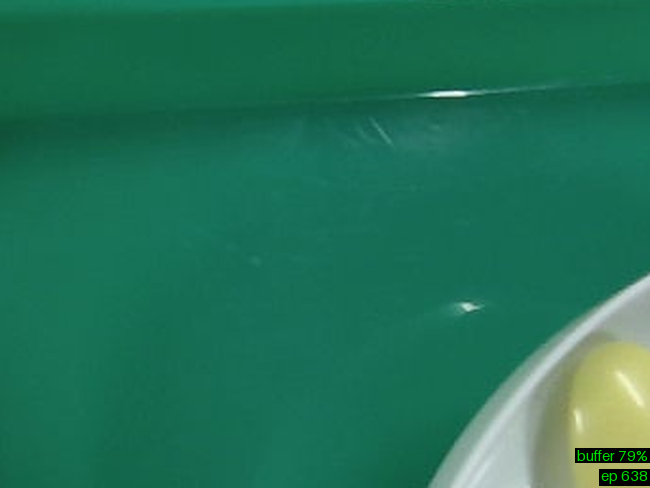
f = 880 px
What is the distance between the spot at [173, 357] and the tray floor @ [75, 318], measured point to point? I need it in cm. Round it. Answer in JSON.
{"answer_cm": 2}
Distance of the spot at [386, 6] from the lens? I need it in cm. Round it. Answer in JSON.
{"answer_cm": 17}
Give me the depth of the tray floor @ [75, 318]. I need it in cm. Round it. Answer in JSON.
{"answer_cm": 17}
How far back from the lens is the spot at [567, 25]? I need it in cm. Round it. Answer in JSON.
{"answer_cm": 19}
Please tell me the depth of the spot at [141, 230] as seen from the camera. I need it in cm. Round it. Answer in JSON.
{"answer_cm": 18}
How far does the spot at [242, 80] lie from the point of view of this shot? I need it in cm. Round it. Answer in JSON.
{"answer_cm": 18}
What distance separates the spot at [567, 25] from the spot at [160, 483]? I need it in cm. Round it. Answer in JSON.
{"answer_cm": 13}
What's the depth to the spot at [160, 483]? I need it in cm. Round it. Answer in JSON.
{"answer_cm": 17}
